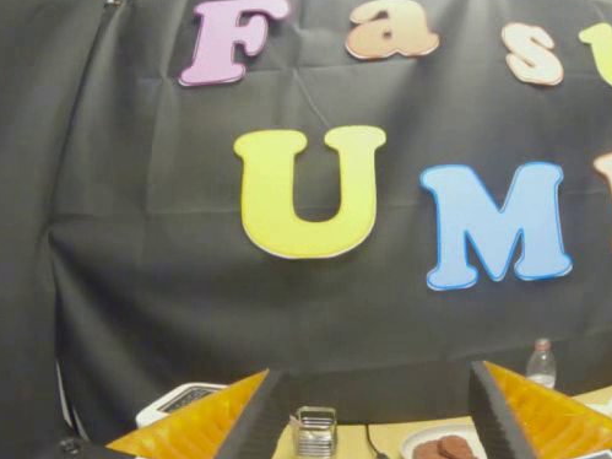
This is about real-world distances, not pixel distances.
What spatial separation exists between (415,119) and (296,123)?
29.4cm

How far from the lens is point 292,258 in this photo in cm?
86.7

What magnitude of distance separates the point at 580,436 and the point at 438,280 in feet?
2.654

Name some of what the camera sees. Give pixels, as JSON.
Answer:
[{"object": "small wire mesh holder", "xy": [314, 432]}]

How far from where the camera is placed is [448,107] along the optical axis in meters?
0.894

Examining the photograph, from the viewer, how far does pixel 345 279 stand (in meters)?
0.857

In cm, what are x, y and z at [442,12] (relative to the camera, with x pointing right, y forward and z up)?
(37.9, 93.7, 72.5)

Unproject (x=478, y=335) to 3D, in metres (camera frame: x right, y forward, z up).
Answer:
(0.387, 0.808, -0.286)

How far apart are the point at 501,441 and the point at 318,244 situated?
2.547 ft

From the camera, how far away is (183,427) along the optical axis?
10.5cm

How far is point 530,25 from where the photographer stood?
2.962 ft

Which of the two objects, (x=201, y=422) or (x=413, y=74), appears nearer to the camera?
(x=201, y=422)

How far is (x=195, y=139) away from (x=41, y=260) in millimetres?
542

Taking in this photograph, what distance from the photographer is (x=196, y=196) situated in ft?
2.972

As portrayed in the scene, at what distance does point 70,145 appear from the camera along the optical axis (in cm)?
94.3

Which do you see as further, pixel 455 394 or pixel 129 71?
pixel 129 71

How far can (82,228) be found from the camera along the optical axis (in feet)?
2.948

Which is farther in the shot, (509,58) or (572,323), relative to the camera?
(509,58)
